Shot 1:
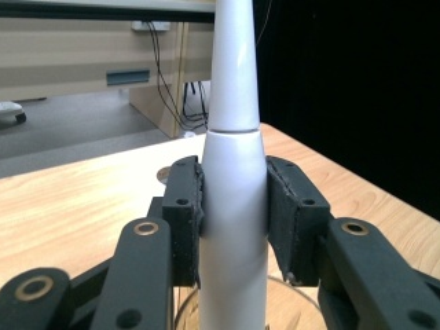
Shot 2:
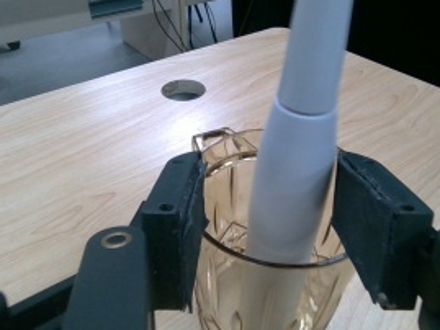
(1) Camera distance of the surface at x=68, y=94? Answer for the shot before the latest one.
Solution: 122 centimeters from the camera.
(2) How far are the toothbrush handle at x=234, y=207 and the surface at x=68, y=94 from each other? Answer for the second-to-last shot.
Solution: About 134 centimeters apart.
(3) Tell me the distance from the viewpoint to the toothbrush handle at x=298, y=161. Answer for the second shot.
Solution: About 9 centimeters from the camera.
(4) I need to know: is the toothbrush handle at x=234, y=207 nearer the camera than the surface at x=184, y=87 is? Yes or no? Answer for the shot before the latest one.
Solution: Yes
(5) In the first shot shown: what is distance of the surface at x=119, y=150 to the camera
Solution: Close to 146 centimeters.
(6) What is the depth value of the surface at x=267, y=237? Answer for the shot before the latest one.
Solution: Approximately 10 centimeters.
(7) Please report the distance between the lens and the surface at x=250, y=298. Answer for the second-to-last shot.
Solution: It's about 10 centimeters away.
